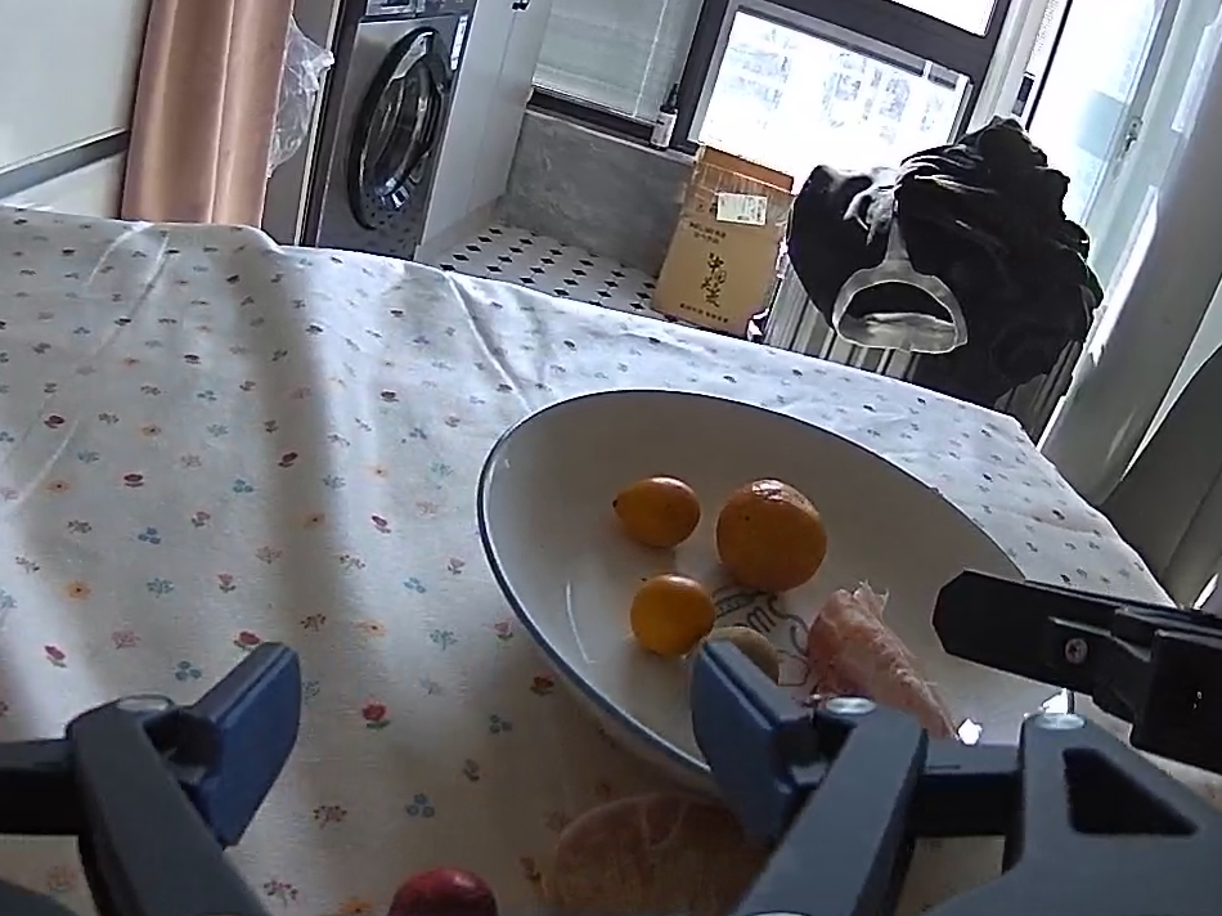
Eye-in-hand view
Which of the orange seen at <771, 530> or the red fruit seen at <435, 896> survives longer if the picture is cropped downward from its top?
the red fruit
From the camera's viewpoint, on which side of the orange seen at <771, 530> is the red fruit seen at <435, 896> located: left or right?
left
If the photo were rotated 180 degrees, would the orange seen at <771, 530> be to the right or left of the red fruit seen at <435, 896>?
left
